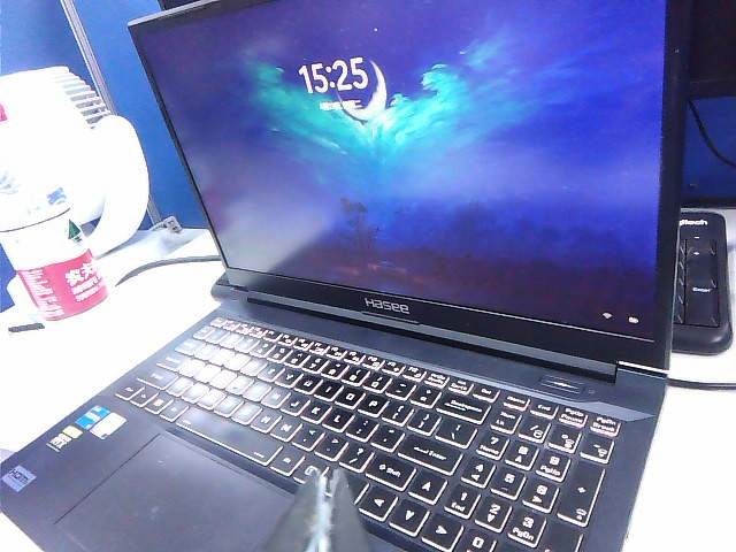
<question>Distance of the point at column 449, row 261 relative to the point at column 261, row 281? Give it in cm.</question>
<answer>A straight line from the point at column 261, row 281 to the point at column 449, row 261 would be 18.8 centimeters long.</answer>
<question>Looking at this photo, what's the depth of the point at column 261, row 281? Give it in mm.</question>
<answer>From the lens, the point at column 261, row 281 is about 444 millimeters away.</answer>
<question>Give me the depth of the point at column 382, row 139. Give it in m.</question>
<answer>The point at column 382, row 139 lies at roughly 0.301 meters from the camera.</answer>
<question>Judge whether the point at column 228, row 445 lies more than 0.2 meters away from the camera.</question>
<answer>yes</answer>
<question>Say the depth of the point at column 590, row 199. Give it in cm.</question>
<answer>The point at column 590, row 199 is at a depth of 25.4 centimeters.</answer>
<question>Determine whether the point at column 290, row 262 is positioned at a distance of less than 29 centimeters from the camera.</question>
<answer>no</answer>
